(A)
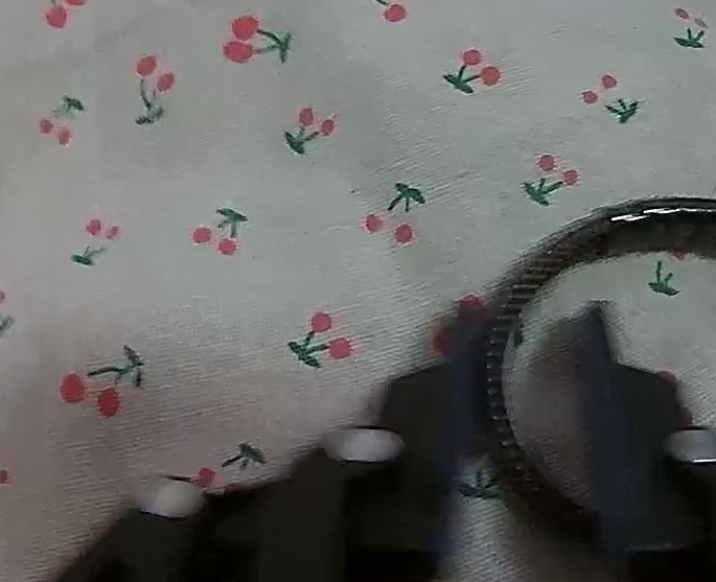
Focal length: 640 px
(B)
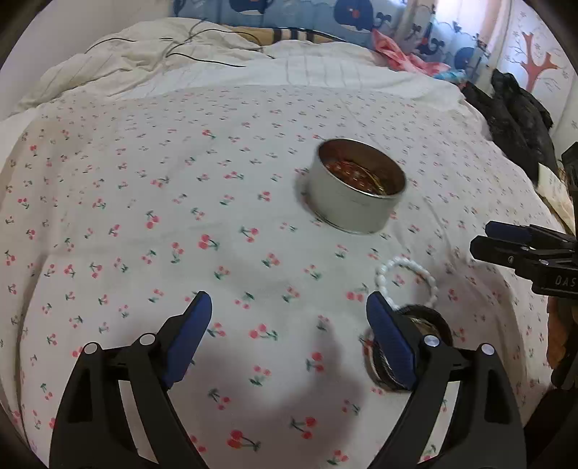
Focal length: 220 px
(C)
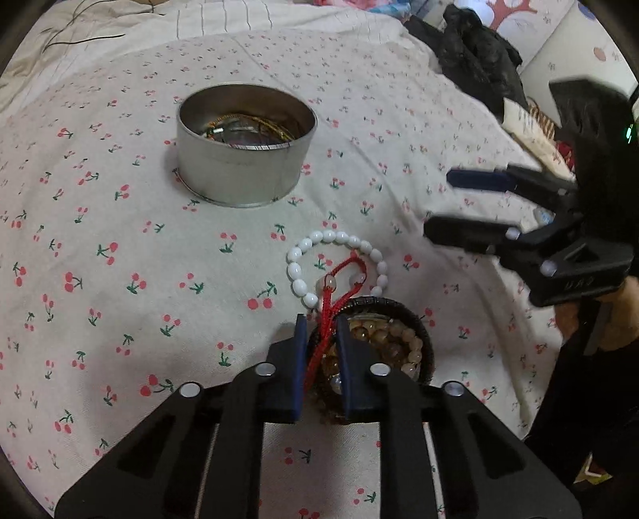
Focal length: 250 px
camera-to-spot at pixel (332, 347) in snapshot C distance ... 118 mm
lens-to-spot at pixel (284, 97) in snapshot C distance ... 167 mm
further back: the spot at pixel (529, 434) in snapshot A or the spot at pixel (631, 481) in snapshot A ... The spot at pixel (529, 434) in snapshot A
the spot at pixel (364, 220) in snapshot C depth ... 182 mm
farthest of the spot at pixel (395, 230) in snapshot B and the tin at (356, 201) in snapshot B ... The spot at pixel (395, 230) in snapshot B
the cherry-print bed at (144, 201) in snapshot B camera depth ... 184 mm
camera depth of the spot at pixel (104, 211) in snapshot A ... 144 mm
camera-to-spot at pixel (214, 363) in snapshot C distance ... 109 mm
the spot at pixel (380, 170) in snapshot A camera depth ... 137 mm
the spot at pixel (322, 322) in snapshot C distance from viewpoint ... 124 mm
